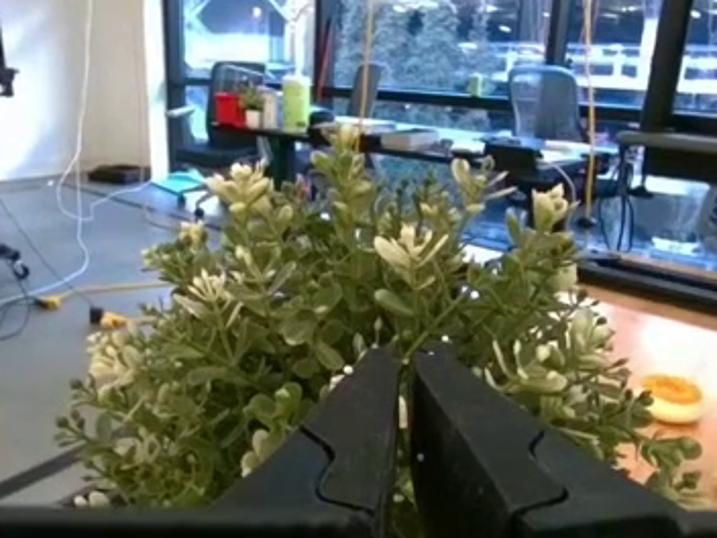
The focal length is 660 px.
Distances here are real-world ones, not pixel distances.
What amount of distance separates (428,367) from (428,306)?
0.085 m

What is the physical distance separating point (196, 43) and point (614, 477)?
17.620ft

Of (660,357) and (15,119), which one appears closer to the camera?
(660,357)

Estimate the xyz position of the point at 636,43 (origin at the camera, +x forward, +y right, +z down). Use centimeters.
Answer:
(334.7, 140.0, -113.5)

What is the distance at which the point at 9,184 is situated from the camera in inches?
179.94

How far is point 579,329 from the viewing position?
0.165 m

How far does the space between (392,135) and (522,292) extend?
2.265 metres

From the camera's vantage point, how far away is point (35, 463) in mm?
1802

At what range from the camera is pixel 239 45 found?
478.6 centimetres

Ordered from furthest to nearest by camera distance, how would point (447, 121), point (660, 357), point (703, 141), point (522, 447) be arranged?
point (447, 121), point (703, 141), point (660, 357), point (522, 447)

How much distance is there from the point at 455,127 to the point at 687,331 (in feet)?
11.354

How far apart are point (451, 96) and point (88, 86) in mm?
2701

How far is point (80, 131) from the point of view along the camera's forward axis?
4.807 m

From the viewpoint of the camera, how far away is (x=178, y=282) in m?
0.199

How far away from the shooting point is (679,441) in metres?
0.165

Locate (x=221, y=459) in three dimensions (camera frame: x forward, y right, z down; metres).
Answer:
(0.171, -0.036, 0.050)

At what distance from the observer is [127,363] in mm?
183

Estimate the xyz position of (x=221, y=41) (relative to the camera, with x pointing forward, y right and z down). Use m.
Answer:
(4.876, -1.027, -1.694)

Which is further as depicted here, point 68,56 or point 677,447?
point 68,56

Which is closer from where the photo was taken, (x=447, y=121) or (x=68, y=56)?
(x=447, y=121)

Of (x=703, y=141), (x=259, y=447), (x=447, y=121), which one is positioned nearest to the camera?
(x=259, y=447)

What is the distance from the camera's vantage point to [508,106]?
3801 mm

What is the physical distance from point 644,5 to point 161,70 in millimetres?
3451
